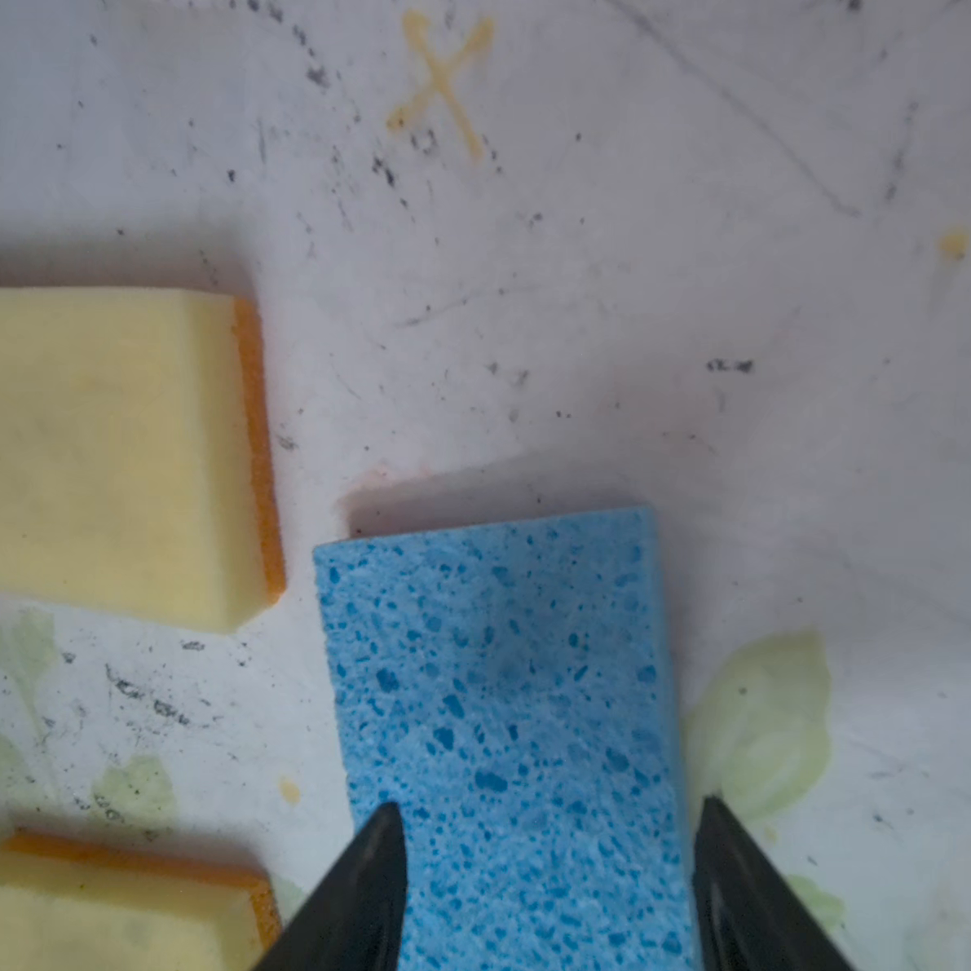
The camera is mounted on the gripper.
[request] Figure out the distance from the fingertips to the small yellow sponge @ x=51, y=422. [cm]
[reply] 13.3 cm
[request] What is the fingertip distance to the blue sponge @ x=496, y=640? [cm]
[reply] 3.4 cm
